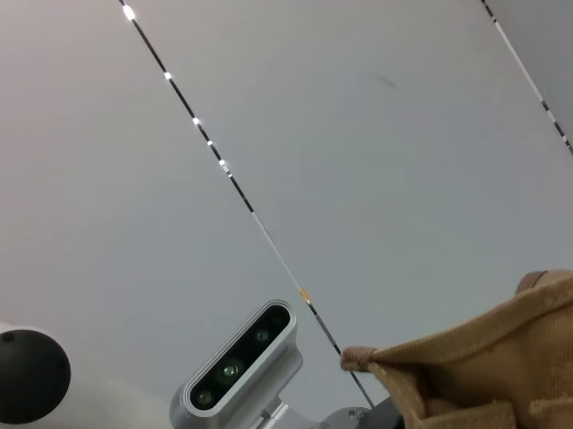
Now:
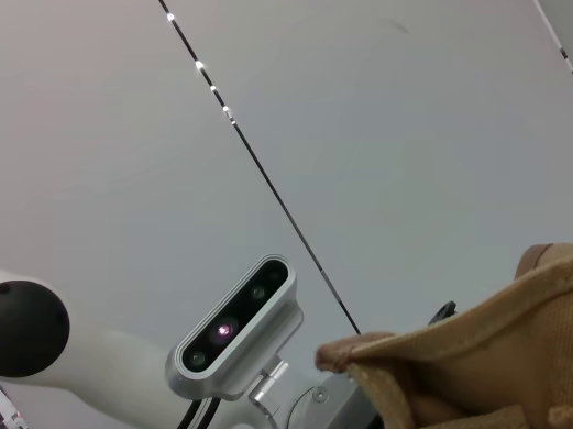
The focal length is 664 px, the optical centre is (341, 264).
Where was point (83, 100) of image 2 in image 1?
[83, 156]
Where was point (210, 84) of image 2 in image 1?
[207, 139]
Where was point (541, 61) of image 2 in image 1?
[524, 112]
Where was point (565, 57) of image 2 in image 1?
[547, 109]
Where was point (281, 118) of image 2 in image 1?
[275, 170]
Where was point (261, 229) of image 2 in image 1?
[257, 277]
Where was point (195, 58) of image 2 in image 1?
[192, 115]
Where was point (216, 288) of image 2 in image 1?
[213, 336]
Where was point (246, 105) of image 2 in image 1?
[242, 158]
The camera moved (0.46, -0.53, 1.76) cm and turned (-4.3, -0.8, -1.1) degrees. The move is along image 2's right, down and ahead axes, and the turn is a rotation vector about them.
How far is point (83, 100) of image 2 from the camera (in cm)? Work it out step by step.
In image 1: (83, 156)
Lens distortion: small
With the camera's turn undone = (83, 156) rotated by (4.3, 0.8, 1.1) degrees = (92, 100)
Parallax in x = 92 − 83 = 9 px, too small to triangulate
Estimated depth ≈ 80.3 cm
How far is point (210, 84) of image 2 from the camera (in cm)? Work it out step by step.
In image 1: (207, 139)
Lens distortion: small
With the camera's turn undone = (207, 139) rotated by (4.3, 0.8, 1.1) degrees = (217, 84)
Parallax in x = 217 − 210 = 7 px, too small to triangulate
Estimated depth ≈ 82.4 cm
